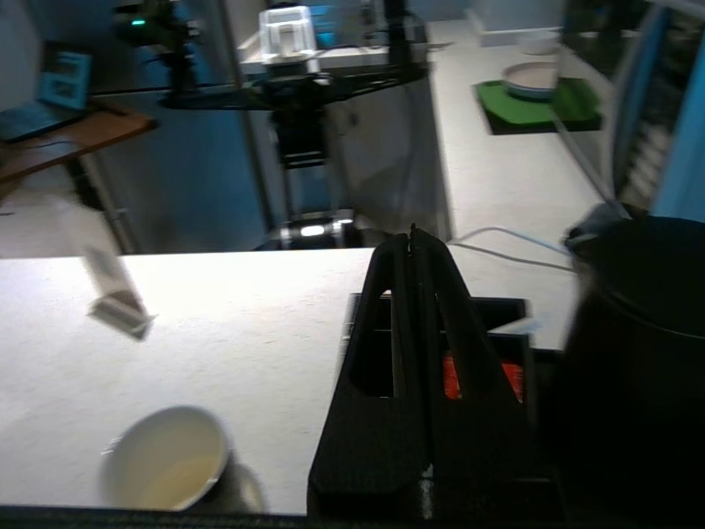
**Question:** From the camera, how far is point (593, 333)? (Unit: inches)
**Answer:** About 11.8 inches from the camera.

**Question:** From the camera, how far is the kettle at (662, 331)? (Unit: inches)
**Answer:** About 9.8 inches from the camera.

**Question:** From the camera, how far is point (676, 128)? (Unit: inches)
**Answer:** About 18.4 inches from the camera.

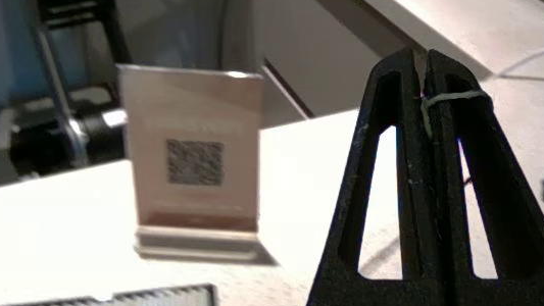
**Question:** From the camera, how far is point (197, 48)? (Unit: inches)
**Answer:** About 79.6 inches from the camera.

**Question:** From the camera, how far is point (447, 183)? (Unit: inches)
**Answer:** About 3.7 inches from the camera.

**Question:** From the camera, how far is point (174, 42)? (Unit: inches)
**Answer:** About 77.9 inches from the camera.

